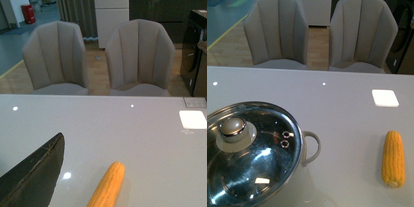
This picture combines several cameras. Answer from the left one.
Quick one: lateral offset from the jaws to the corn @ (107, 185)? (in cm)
Left: 4.3 centimeters.

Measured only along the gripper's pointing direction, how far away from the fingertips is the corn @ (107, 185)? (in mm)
About 167 millimeters.

